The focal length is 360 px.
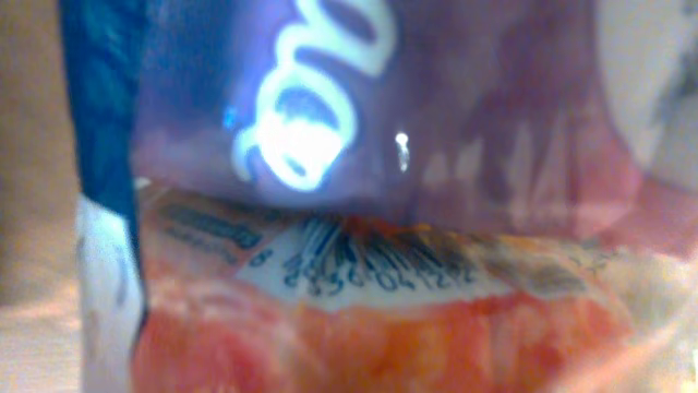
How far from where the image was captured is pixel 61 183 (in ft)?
0.563

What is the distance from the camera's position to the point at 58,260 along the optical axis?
7.13 inches

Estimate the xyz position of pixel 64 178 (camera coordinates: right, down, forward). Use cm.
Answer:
(-13.7, -0.8, 17.1)

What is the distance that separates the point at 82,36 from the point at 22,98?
0.151ft

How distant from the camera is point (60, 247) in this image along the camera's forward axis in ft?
0.588

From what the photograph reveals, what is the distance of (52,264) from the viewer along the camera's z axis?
18.2cm

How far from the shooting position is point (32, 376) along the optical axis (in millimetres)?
199

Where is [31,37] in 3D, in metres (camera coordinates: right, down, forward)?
(-0.140, -0.070, 0.156)

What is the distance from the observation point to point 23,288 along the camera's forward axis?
187mm

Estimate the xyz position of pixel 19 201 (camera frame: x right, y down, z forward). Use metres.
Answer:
(-0.164, 0.003, 0.176)

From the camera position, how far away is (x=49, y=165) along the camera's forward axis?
170 mm

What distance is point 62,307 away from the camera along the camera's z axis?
0.187 metres

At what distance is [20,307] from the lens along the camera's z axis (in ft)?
0.621
